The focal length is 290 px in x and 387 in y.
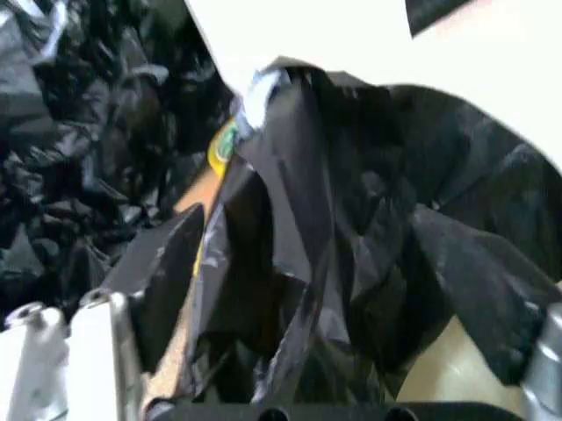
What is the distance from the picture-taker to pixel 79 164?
585 millimetres

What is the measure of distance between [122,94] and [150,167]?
0.127 m

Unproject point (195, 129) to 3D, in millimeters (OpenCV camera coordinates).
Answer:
(-190, -142, 659)

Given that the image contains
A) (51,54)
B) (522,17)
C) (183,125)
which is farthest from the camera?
(183,125)

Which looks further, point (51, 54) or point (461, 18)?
point (51, 54)

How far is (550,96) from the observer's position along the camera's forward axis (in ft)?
1.108

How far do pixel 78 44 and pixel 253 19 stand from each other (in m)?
0.328

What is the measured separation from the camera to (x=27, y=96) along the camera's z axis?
506 mm

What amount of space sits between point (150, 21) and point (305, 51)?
30.1cm

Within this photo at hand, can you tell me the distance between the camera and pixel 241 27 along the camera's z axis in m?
0.551

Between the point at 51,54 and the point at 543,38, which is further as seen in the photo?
the point at 51,54

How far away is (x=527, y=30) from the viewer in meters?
0.310

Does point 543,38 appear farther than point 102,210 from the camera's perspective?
No

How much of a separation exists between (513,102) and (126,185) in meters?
0.682

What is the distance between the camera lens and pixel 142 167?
61.7 cm

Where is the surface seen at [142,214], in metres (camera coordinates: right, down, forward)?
(-0.300, 0.005, 0.633)

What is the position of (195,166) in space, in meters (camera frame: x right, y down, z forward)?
(-0.176, -0.072, 0.612)

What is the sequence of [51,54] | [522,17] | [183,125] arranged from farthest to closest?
1. [183,125]
2. [51,54]
3. [522,17]

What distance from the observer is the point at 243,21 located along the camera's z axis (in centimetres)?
53.7

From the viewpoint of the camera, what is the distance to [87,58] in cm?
54.7

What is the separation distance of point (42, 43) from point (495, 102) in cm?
72.7

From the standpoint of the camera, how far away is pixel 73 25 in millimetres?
512

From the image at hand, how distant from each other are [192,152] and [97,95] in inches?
7.91
